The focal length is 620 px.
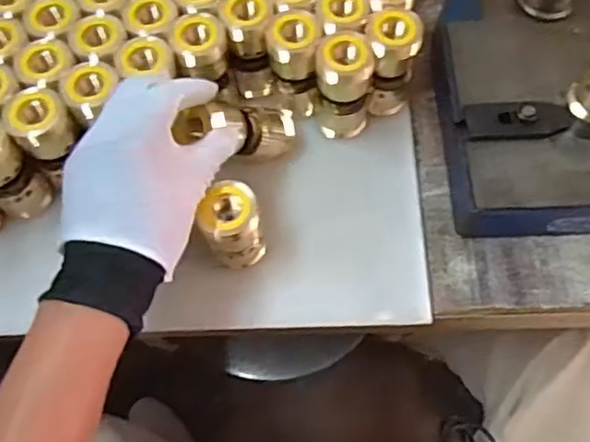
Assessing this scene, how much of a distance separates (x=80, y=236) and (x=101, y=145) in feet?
0.191

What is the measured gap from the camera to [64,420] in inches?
12.82

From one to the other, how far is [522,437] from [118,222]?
0.430m

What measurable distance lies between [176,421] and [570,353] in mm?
758

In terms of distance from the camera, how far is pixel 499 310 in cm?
46.1

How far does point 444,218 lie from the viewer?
1.610ft

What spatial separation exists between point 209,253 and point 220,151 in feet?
0.294

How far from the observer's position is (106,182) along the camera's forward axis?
1.222 feet

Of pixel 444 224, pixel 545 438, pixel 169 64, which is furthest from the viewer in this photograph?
pixel 545 438

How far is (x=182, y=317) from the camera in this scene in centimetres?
43.2

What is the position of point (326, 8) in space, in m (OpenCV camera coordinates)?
(0.024, -0.160, 0.458)

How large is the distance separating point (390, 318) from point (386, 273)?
33 millimetres

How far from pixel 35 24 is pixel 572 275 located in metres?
0.446

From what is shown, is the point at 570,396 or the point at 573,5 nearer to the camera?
the point at 573,5

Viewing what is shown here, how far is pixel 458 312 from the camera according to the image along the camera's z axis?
45.9 cm

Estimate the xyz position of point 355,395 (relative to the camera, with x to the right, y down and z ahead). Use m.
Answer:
(0.108, 0.309, 1.129)

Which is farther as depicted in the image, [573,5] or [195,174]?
[573,5]

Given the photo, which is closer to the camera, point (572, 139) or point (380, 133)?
point (572, 139)

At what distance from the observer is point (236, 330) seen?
1.450ft

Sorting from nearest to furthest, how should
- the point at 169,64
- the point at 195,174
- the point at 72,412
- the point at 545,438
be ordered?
the point at 72,412
the point at 195,174
the point at 169,64
the point at 545,438

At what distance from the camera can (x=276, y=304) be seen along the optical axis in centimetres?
45.6

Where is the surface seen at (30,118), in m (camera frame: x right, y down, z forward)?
(-0.183, -0.072, 0.432)

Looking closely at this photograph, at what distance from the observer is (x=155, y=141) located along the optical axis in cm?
37.2
